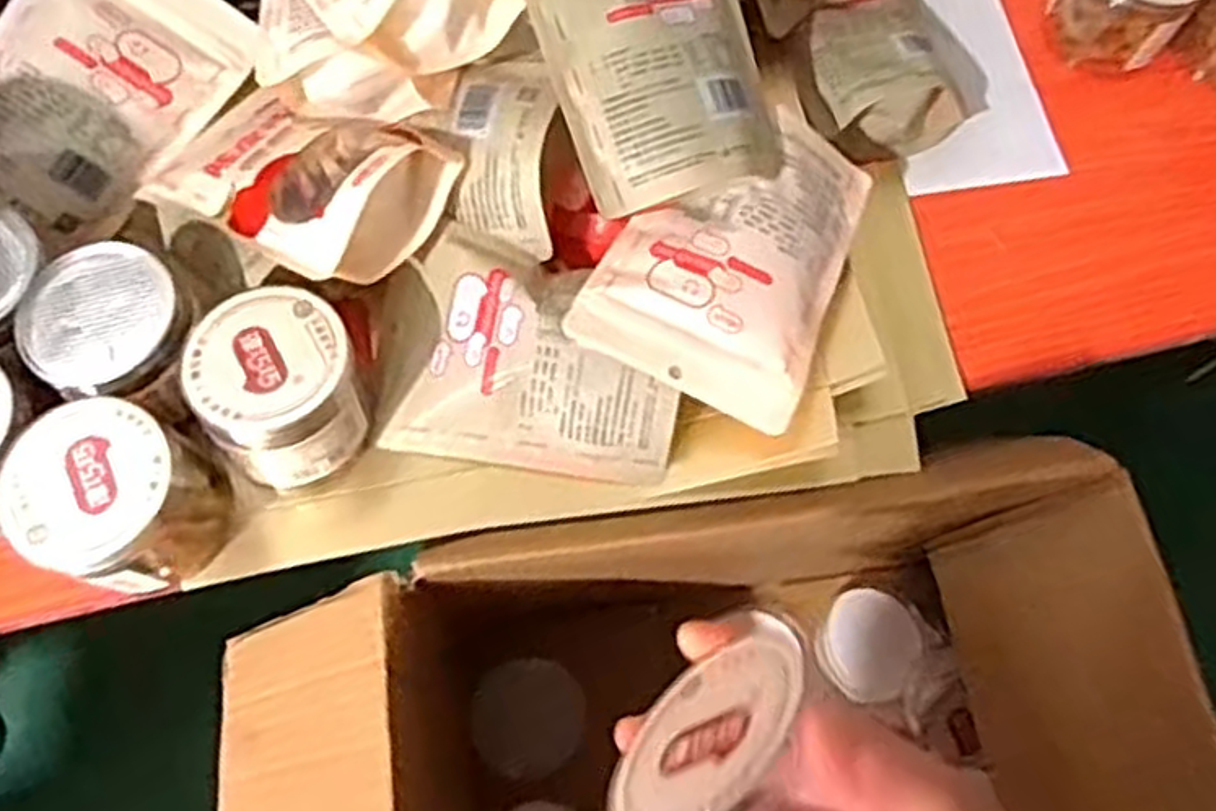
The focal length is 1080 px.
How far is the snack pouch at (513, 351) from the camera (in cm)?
61.1
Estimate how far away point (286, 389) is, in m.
0.542
